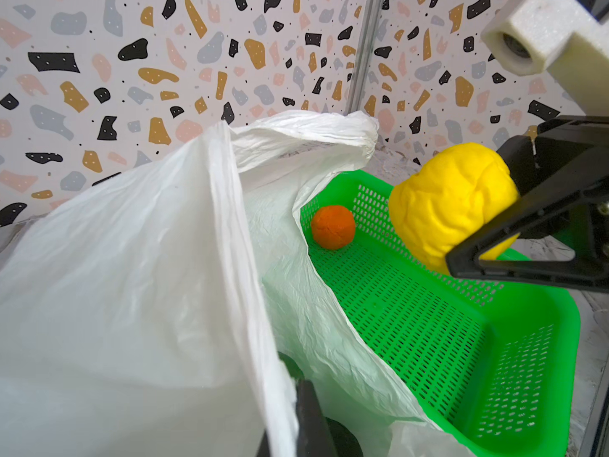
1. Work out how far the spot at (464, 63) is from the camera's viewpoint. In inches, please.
roughly 24.6in
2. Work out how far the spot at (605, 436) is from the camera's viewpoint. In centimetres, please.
roughly 32.6cm
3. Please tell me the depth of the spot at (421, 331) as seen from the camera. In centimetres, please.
roughly 38.6cm
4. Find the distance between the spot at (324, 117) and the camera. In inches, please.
roughly 6.9in
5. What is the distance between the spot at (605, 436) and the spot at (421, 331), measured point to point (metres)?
roughly 0.218m
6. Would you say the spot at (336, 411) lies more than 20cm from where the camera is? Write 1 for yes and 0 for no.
1
